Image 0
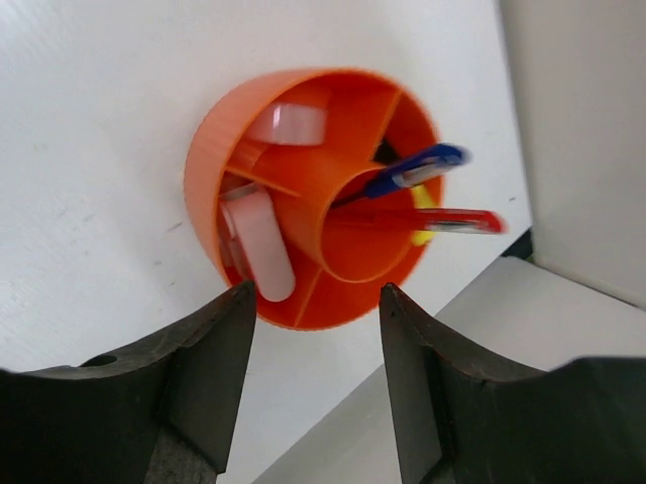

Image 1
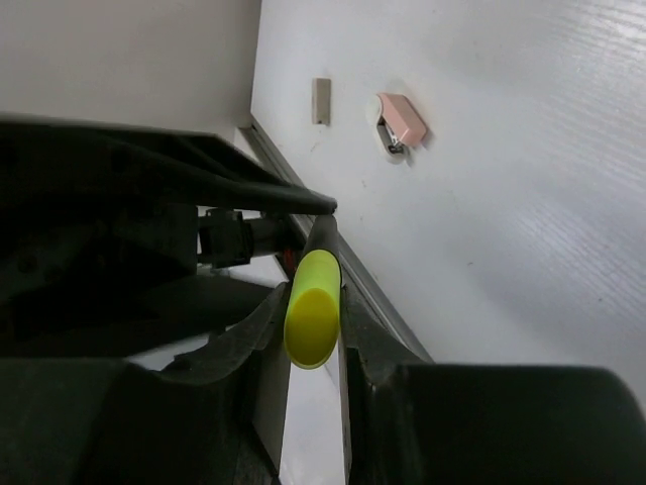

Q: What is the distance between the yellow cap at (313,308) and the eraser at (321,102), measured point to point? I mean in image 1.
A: Around 41.4cm.
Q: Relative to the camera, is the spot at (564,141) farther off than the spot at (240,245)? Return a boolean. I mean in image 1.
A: False
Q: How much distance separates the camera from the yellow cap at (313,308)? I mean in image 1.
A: Around 11.1cm.
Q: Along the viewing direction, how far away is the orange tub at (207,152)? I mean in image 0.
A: Around 20.1cm.
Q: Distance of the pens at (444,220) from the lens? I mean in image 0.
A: Around 19.7cm.
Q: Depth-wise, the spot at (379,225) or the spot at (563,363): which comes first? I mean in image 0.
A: The spot at (379,225).
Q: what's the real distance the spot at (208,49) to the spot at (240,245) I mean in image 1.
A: Around 37.3cm.
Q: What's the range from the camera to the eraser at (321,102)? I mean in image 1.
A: Around 48.1cm.
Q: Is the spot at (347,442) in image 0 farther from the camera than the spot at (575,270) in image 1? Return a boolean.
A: True
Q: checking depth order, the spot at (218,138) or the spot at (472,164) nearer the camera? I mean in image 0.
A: The spot at (218,138).
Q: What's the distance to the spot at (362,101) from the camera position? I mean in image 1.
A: Around 42.5cm.
